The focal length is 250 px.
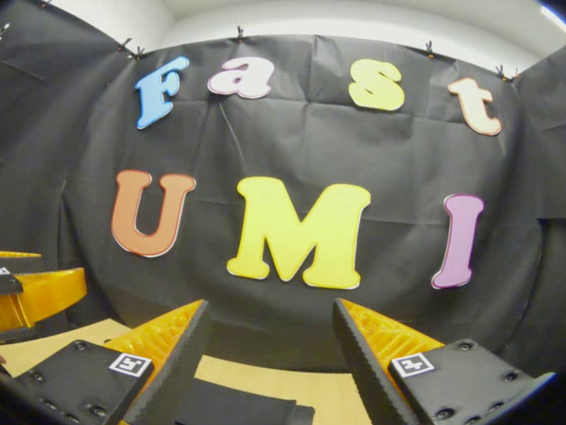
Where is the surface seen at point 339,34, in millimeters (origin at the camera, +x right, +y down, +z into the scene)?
(251, -838, 735)

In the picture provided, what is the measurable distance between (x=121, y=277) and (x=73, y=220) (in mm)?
293

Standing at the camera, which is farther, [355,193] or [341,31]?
[341,31]

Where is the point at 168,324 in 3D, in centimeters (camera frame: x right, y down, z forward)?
(-6.0, 6.8, 10.7)

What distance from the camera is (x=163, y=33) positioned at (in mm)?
812

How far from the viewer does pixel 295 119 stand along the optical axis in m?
0.665

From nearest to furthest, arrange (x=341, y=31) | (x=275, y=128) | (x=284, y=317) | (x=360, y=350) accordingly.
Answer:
1. (x=360, y=350)
2. (x=284, y=317)
3. (x=275, y=128)
4. (x=341, y=31)

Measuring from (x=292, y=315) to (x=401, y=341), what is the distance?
53.4cm

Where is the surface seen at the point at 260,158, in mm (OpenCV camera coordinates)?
(-60, -167, 647)

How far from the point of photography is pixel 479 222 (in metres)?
0.553

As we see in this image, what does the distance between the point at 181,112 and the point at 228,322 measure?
743 mm

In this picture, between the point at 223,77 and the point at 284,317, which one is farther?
the point at 223,77

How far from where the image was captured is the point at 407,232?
0.575m

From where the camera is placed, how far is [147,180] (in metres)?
0.648

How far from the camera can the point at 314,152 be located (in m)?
0.640

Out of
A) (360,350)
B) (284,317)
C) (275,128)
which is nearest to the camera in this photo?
(360,350)

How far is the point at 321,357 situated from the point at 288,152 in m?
0.659

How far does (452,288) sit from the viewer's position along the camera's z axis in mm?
545

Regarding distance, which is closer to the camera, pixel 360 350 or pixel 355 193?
pixel 360 350

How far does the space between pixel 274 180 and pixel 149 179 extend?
0.383 metres

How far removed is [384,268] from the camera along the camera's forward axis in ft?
1.856

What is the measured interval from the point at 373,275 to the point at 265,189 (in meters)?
0.375

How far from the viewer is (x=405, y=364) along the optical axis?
6.5 cm
